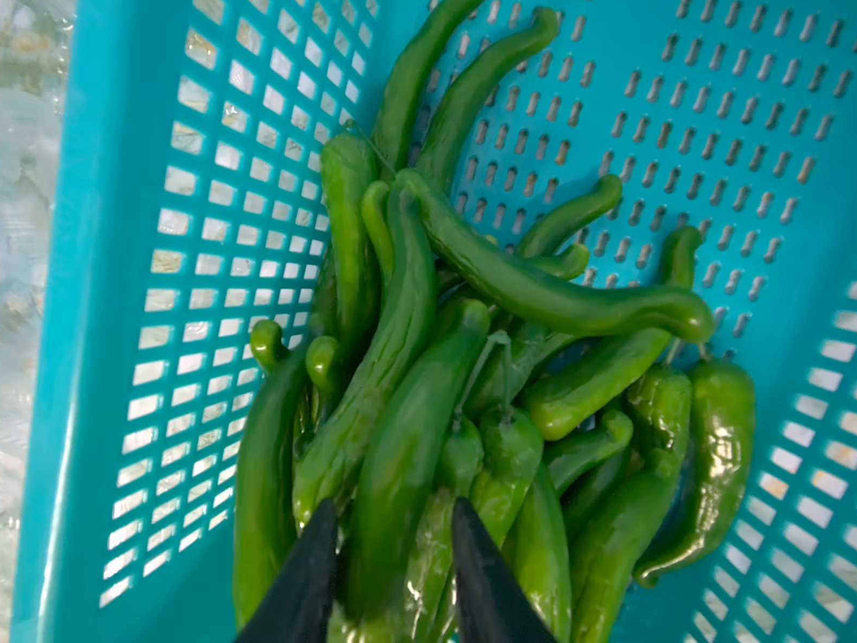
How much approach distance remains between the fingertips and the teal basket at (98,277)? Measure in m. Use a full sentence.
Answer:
Projected onto the approach axis, the distance from the fingertips to the teal basket at (98,277) comes to 0.017 meters.
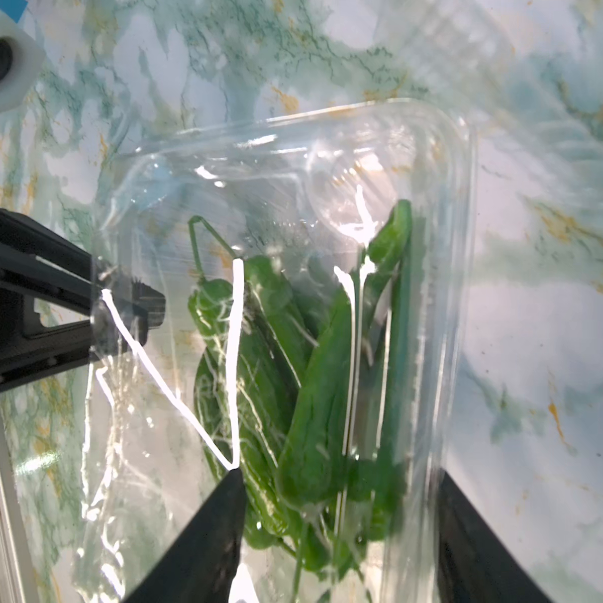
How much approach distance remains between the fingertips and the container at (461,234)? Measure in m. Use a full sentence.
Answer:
Projected onto the approach axis, the distance from the fingertips to the container at (461,234) comes to 0.063 meters.
